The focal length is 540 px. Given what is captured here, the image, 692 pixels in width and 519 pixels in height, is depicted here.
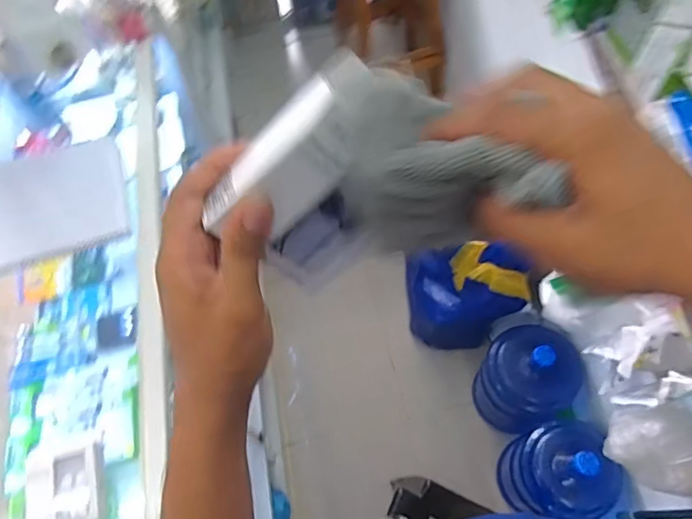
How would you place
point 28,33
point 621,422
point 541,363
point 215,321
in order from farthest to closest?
point 541,363 → point 621,422 → point 28,33 → point 215,321

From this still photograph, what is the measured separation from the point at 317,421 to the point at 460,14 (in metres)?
1.46

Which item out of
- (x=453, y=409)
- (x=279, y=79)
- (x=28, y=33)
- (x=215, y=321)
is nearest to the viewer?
(x=215, y=321)

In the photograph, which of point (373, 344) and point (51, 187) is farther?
point (373, 344)

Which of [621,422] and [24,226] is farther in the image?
[621,422]

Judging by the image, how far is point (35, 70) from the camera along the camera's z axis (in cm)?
90.3

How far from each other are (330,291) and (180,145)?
0.82m

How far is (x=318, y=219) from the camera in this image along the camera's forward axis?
0.33 meters

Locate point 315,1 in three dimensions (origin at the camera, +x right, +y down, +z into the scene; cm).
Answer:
(-13.6, -114.0, 247.8)

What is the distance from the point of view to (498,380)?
1.45 meters

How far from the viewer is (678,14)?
72.3 cm

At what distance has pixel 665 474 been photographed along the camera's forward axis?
96.9 cm

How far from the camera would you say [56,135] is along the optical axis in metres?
0.93

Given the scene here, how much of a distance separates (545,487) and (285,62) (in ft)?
7.06

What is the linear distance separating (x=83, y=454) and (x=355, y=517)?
1.25m

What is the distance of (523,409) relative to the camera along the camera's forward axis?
1470 millimetres

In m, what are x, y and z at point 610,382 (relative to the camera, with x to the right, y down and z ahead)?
(0.531, 0.248, 1.070)

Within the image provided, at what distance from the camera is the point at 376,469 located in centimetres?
177.1

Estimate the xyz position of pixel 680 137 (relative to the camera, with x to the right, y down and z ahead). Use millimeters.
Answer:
(336, -121, 553)

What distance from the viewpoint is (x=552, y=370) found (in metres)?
1.43

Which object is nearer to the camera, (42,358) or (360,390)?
(42,358)

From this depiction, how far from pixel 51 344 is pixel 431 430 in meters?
1.19

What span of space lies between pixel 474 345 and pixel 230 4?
5.561ft
